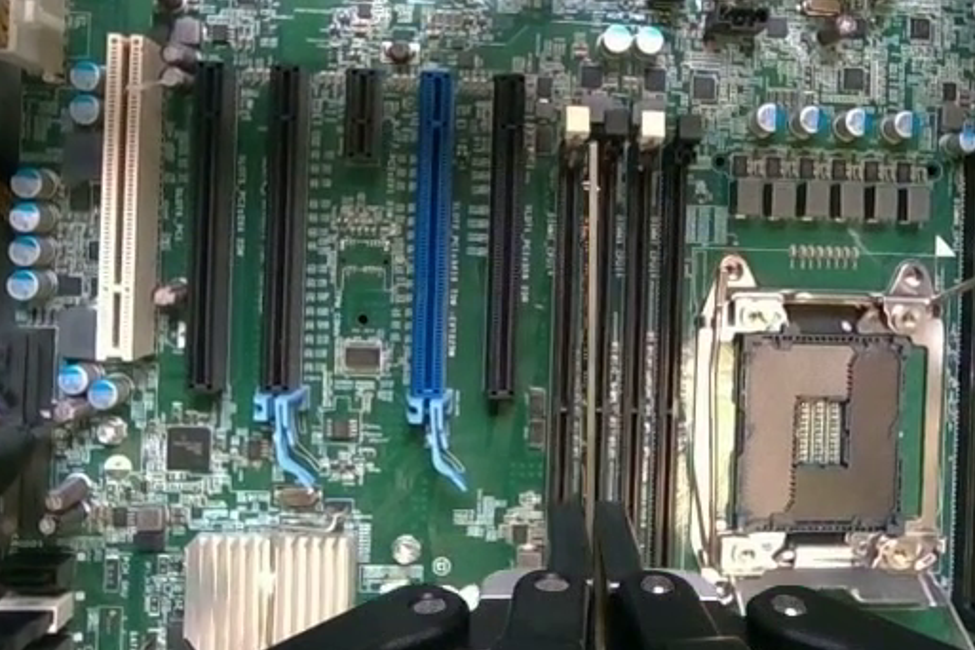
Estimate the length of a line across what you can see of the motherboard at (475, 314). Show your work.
Physical size ~ 27.5 cm
Edge pixels: (21, 302), (959, 327)
Size in pixels = sqrt((959 - 21)**2 + (327 - 302)**2) = 938 px
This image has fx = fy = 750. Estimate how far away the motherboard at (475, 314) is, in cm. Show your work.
Depth = focal length * physical size / size in pixels = 750 * 27.5 / 938 = 22.0 cm
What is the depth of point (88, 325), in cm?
20.6
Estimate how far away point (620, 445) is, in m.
0.22
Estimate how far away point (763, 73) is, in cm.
22.4
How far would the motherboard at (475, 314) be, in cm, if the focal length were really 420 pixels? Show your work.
Depth = focal length * physical size / size in pixels = 420 * 27.5 / 938 = 12.3 cm
